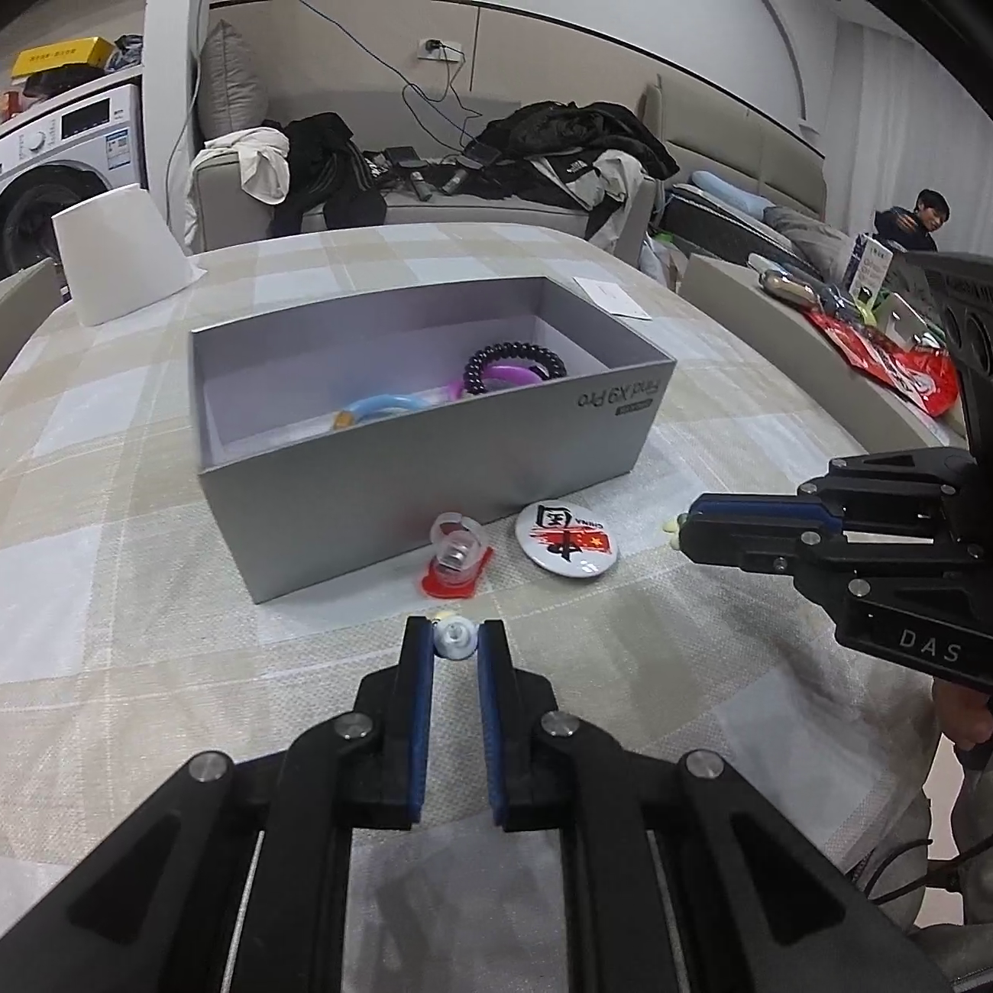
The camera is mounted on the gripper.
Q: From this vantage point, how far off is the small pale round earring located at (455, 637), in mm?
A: 116 mm or so.
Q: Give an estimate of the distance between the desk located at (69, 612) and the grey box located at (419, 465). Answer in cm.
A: Just about 15.3 cm.
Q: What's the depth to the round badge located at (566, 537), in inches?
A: The depth is 7.0 in.
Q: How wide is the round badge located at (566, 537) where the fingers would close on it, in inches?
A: Probably around 1.6 in.
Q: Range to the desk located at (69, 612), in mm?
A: The camera is 140 mm from the desk located at (69, 612).
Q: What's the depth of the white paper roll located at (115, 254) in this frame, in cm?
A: Maybe 28.0 cm.
